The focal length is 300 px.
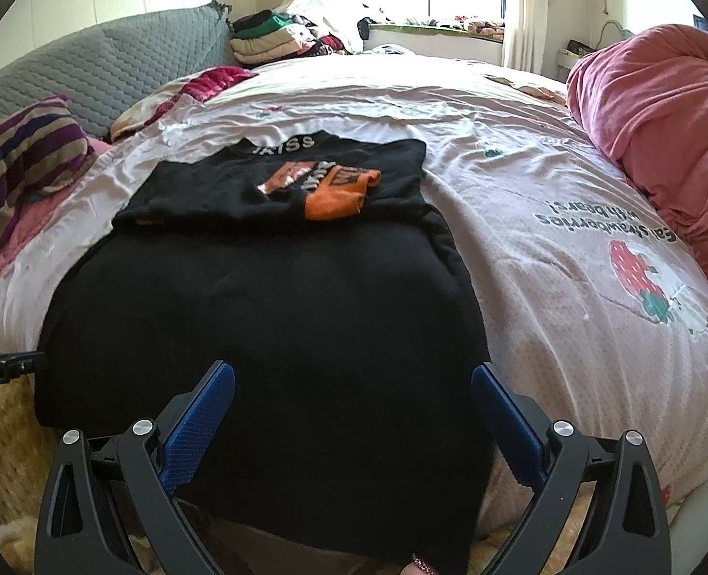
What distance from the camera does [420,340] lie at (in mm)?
167

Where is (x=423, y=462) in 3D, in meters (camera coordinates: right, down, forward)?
(0.034, 0.087, 0.125)

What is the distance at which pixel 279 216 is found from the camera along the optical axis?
9.65 inches

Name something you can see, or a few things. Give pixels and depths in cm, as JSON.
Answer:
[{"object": "bed", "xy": [571, 266], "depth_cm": 18.9}, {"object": "black garment", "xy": [269, 314], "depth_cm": 18.6}]

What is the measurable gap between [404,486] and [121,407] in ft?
0.63

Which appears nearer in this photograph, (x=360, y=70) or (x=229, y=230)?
(x=229, y=230)

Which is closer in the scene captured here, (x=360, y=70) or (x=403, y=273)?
(x=403, y=273)

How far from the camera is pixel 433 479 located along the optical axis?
119 millimetres

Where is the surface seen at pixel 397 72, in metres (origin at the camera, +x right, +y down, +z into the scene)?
(0.158, -0.770, 0.844)

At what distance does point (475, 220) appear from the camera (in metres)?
0.22

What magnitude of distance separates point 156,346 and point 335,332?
13.0cm

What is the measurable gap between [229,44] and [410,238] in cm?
209.3

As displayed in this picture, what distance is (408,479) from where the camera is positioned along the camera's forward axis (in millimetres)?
121

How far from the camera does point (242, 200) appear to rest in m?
0.28

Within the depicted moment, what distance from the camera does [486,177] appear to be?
0.31m

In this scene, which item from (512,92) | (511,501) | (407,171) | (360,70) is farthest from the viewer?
(360,70)

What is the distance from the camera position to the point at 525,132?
0.43 meters

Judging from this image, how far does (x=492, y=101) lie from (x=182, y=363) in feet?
2.40
